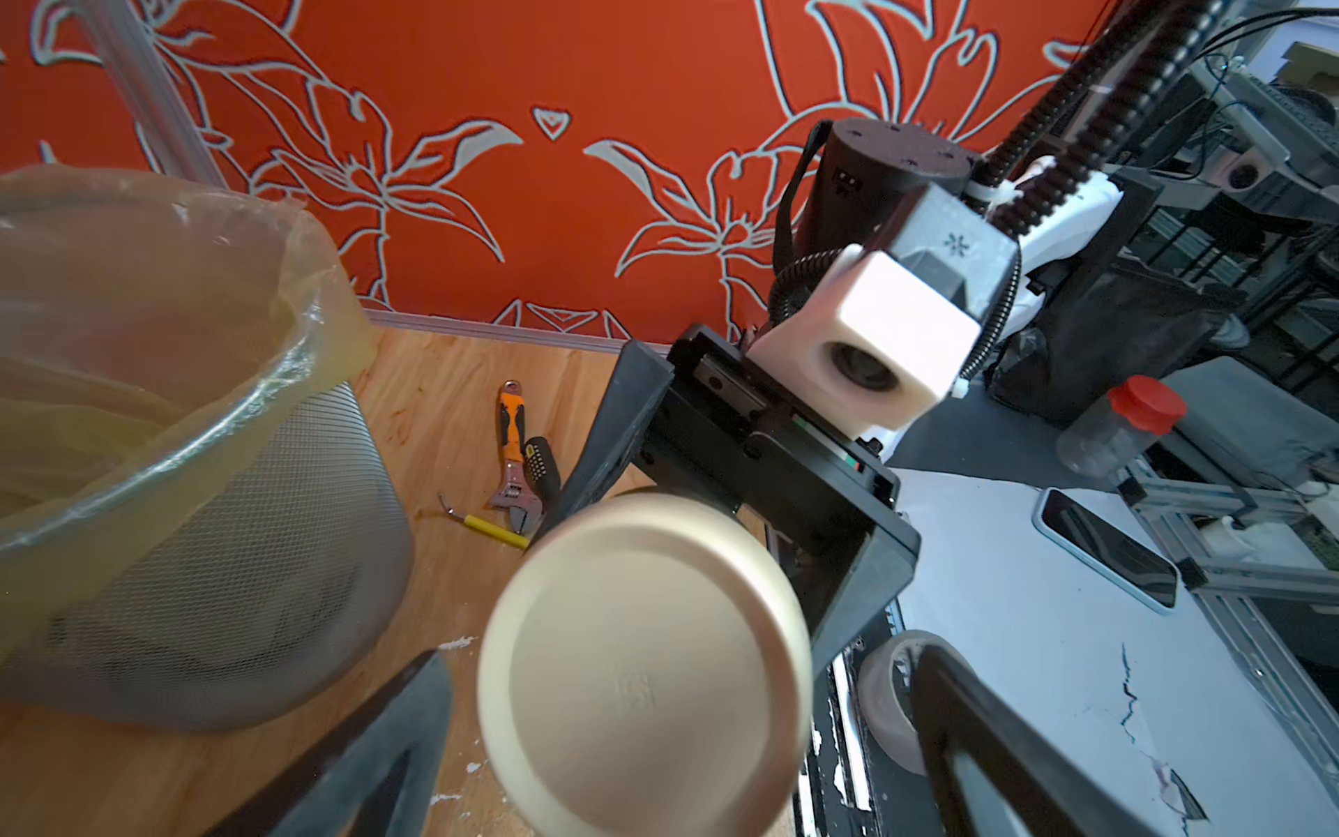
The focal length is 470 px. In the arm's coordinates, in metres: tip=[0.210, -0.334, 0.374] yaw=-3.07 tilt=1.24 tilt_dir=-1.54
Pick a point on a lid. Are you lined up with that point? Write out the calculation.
Lid: pixel (648, 678)
Going straight down, the gripper lands at: (675, 677)
Error right in the picture ≈ -0.006 m
Error up in the picture ≈ 0.000 m
Picture right, in the arm's axes = (cos(yaw), sin(yaw)) = (cos(-3.07), sin(-3.07)) = (-0.997, -0.072)
Picture up, in the arm's axes = (-sin(yaw), cos(yaw)) = (0.072, -0.997)
Move = error right * picture right + error up * picture up = -0.006 * (-0.997, -0.072) + 0.000 * (0.072, -0.997) = (0.006, 0.000) m
Goal = tip + move = (0.210, -0.334) + (0.006, 0.000) = (0.216, -0.334) m
Distance to move = sqrt(0.006^2 + 0.000^2) = 0.006 m
Lined up (within 0.02 m)? 0.006 < 0.02, so yes
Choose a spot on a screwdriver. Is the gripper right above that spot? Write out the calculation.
Screwdriver: pixel (471, 521)
Going straight down, the gripper lands at: (675, 677)
Error right in the picture ≈ -0.176 m
Error up in the picture ≈ 0.227 m
Picture right, in the arm's axes = (cos(yaw), sin(yaw)) = (cos(-3.07), sin(-3.07)) = (-0.997, -0.072)
Picture up, in the arm's axes = (-sin(yaw), cos(yaw)) = (0.072, -0.997)
Move = error right * picture right + error up * picture up = -0.176 * (-0.997, -0.072) + 0.227 * (0.072, -0.997) = (0.192, -0.214) m
Goal = tip + move = (0.210, -0.334) + (0.192, -0.214) = (0.402, -0.548) m
Distance to move = sqrt(0.192^2 + (-0.214)^2) = 0.288 m
Lined up (within 0.02 m)? 0.288 >= 0.02, so no
